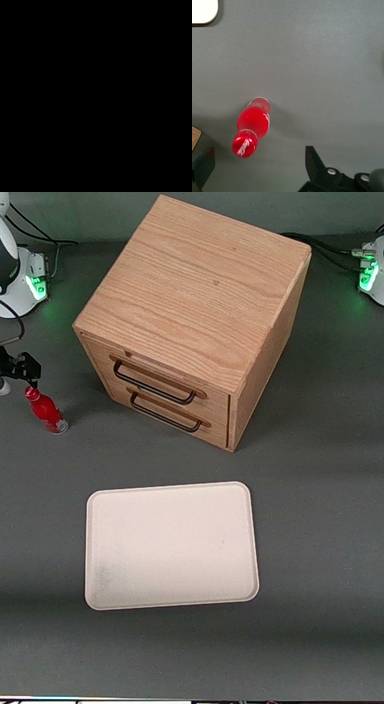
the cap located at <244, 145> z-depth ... 173 millimeters
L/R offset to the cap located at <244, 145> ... left: 16 millimeters
